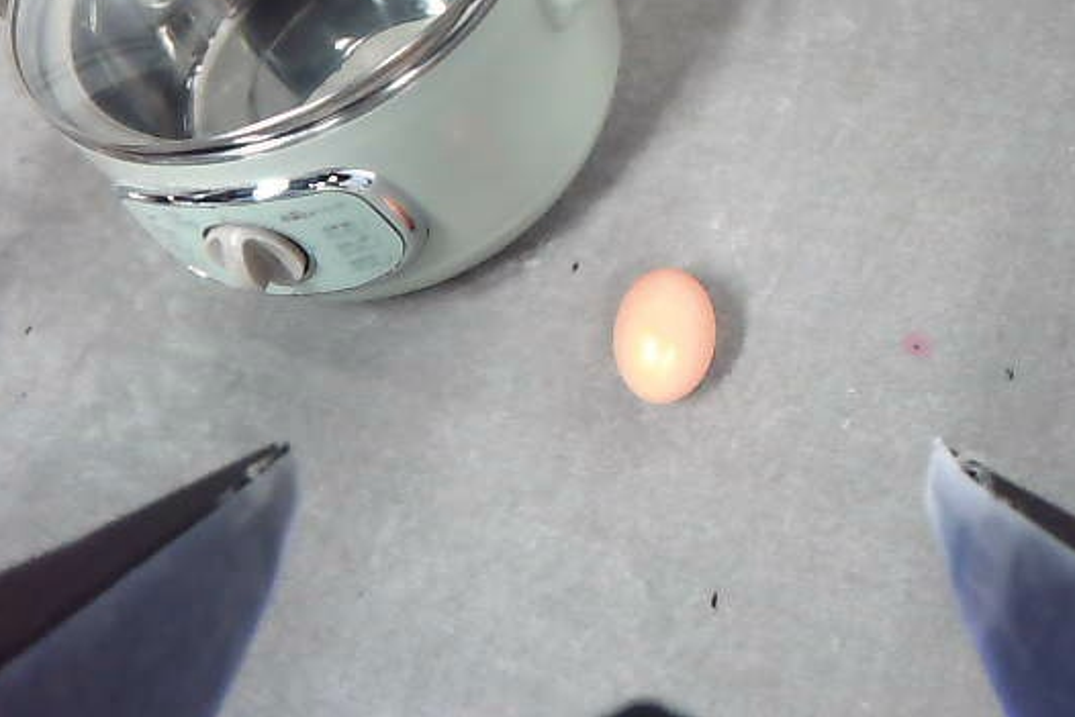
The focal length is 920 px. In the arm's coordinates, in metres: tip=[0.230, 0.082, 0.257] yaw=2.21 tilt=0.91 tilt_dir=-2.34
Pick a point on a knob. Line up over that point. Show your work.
Knob: pixel (260, 258)
Going straight down, the gripper lands at: (756, 687)
Gap right in the image ≈ -0.182 m
Gap up in the image ≈ 0.150 m
Image right, in the arm's axes = (cos(yaw), sin(yaw)) = (cos(2.21), sin(2.21)) = (-0.597, 0.803)
Image up, in the arm's axes = (-sin(yaw), cos(yaw)) = (-0.803, -0.597)
Move = gap right · image right + gap up · image up = -0.182 · (-0.597, 0.803) + 0.150 · (-0.803, -0.597) = (-0.012, -0.236) m
New position = tip + move = (0.230, 0.082) + (-0.012, -0.236) = (0.218, -0.154) m
Distance to move = √((-0.012)² + (-0.236)²) = 0.236 m
Lined up already (within 0.02 m)? 0.236 ≥ 0.02, so no
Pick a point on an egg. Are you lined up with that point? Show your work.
Egg: pixel (665, 329)
Going straight down, the gripper lands at: (756, 687)
Gap right in the image ≈ -0.026 m
Gap up in the image ≈ 0.128 m
Image right, in the arm's axes = (cos(yaw), sin(yaw)) = (cos(2.21), sin(2.21)) = (-0.597, 0.803)
Image up, in the arm's axes = (-sin(yaw), cos(yaw)) = (-0.803, -0.597)
Move = gap right · image right + gap up · image up = -0.026 · (-0.597, 0.803) + 0.128 · (-0.803, -0.597) = (-0.087, -0.097) m
New position = tip + move = (0.230, 0.082) + (-0.087, -0.097) = (0.143, -0.015) m
Distance to move = √((-0.087)² + (-0.097)²) = 0.130 m
Lined up (within 0.02 m)? 0.130 ≥ 0.02, so no
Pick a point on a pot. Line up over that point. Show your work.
Pot: pixel (319, 27)
Going straight down, the gripper lands at: (756, 687)
Gap right in the image ≈ -0.207 m
Gap up in the image ≈ 0.320 m
Image right, in the arm's axes = (cos(yaw), sin(yaw)) = (cos(2.21), sin(2.21)) = (-0.597, 0.803)
Image up, in the arm's axes = (-sin(yaw), cos(yaw)) = (-0.803, -0.597)
Move = gap right · image right + gap up · image up = -0.207 · (-0.597, 0.803) + 0.320 · (-0.803, -0.597) = (-0.133, -0.357) m
New position = tip + move = (0.230, 0.082) + (-0.133, -0.357) = (0.097, -0.275) m
Distance to move = √((-0.133)² + (-0.357)²) = 0.381 m
Lined up already (within 0.02 m)? 0.381 ≥ 0.02, so no
